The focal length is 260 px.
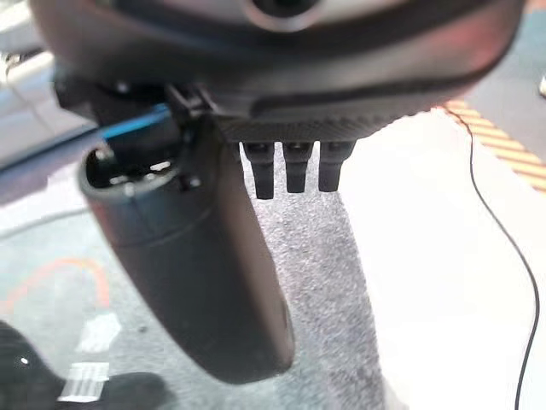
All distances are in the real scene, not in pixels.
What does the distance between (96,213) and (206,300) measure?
0.032m

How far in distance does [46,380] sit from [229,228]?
0.190 meters

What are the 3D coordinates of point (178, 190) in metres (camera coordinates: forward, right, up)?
(0.053, -0.019, 0.005)

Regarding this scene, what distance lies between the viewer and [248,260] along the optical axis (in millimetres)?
70

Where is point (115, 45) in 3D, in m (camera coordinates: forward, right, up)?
(0.045, -0.027, 0.029)

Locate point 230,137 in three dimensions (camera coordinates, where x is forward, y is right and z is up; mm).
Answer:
(75, -12, 23)

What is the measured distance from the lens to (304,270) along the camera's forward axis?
47.4 cm

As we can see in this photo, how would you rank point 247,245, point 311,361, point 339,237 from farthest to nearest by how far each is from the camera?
1. point 339,237
2. point 311,361
3. point 247,245

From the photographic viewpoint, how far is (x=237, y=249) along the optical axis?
0.216 feet

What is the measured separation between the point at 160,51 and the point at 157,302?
0.181ft

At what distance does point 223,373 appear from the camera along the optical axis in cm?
8.1

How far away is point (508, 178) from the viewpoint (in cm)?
51.6

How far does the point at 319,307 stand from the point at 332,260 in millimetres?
90

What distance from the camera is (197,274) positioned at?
2.43 inches

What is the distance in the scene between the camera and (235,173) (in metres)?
0.067

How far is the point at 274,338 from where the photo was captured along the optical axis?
0.084 meters

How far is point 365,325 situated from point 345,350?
0.159 feet

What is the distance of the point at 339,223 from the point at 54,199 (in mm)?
881

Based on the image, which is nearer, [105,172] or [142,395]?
[105,172]

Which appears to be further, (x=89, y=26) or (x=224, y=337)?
(x=224, y=337)

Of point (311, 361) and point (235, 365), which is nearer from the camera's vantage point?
point (235, 365)

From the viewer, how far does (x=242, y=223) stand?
68 millimetres

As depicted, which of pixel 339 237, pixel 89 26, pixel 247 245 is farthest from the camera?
pixel 339 237
